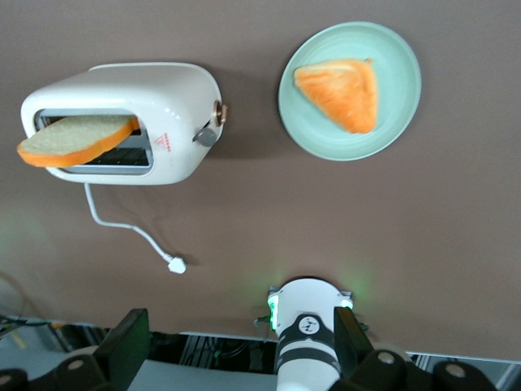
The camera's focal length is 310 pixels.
Left of the end effector or right of it, where's the knob seen at (207,136)?
left
After going 40 cm forward, am I still short of the knob seen at (207,136)?
no
Would you say the end effector should go up or down, in its camera view, to point directly at the knob seen at (207,136)?
up
